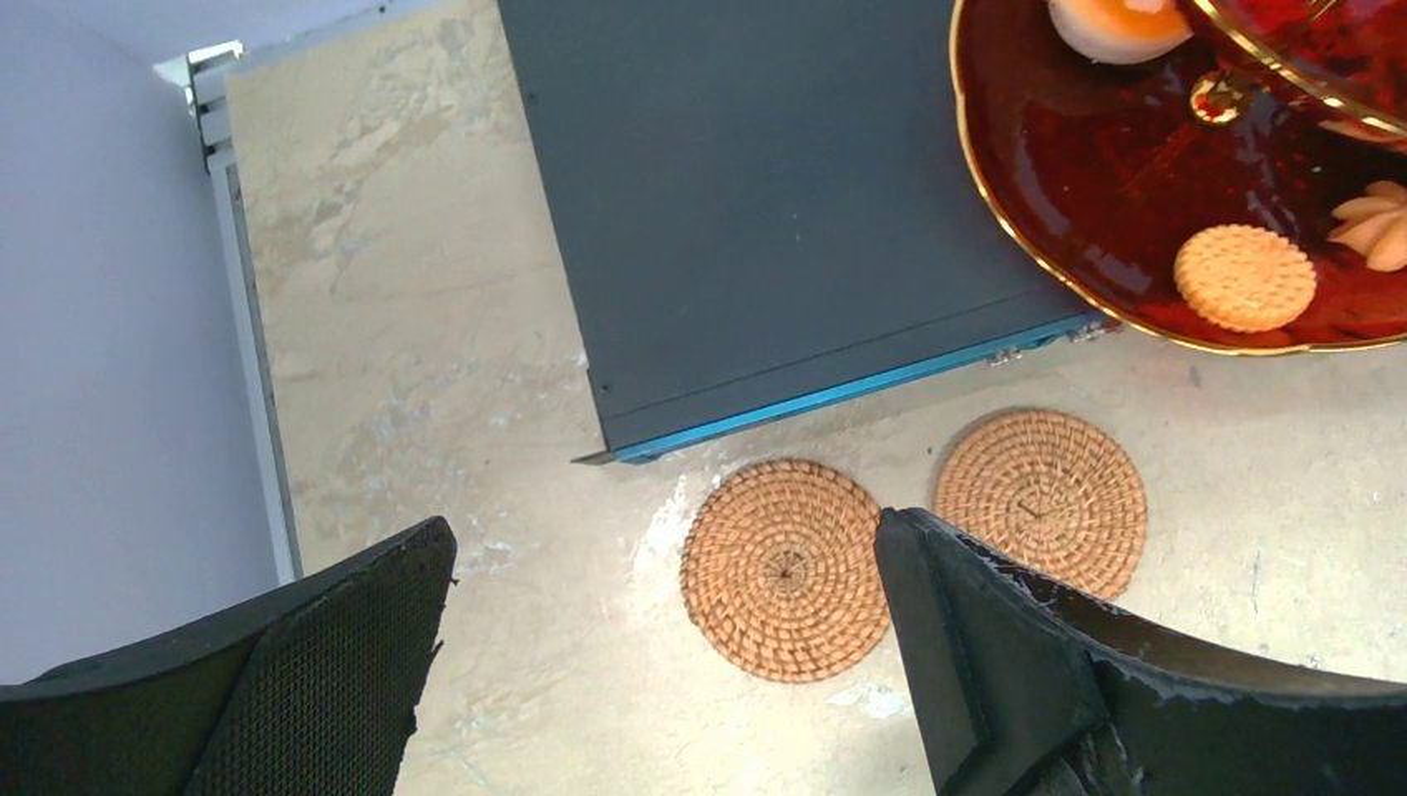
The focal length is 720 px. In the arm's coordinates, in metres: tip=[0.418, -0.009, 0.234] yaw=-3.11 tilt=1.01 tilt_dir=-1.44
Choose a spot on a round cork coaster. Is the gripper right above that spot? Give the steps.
Round cork coaster: at (778, 576)
Going straight down, the gripper lands at: (762, 525)
Gap right in the picture: about 0.007 m
Gap up in the picture: about -0.025 m
Picture right, in the arm's axes = (cos(yaw), sin(yaw)) = (cos(-3.11), sin(-3.11)) = (-1.000, -0.032)
Picture up, in the arm's axes = (-sin(yaw), cos(yaw)) = (0.032, -1.000)
Move = gap right * picture right + gap up * picture up = 0.007 * (-1.000, -0.032) + (-0.025) * (0.032, -1.000) = (-0.008, 0.025) m
Goal = tip + move = (0.418, -0.009) + (-0.008, 0.025) = (0.410, 0.016) m
Length of the move = sqrt((-0.008)^2 + 0.025^2) = 0.026 m
Lined up (within 0.02 m)? 0.026 >= 0.02, so no
